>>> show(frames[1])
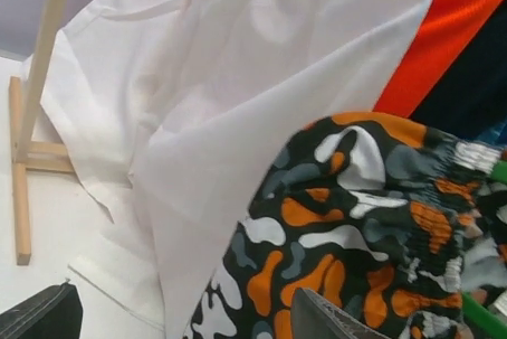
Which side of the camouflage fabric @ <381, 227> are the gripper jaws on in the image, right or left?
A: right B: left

B

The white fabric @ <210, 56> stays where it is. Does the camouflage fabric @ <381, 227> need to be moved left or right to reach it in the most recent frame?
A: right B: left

B

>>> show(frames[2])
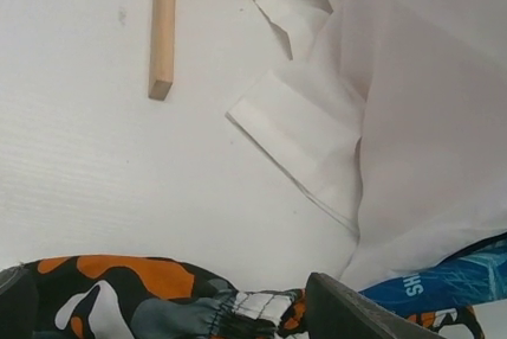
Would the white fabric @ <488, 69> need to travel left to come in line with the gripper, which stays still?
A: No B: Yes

B

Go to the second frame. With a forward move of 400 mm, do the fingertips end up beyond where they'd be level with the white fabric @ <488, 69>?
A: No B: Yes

B

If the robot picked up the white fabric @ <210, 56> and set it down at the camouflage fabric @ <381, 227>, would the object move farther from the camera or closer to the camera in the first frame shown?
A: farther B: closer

B

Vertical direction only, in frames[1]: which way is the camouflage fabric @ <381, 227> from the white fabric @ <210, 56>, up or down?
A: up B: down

B

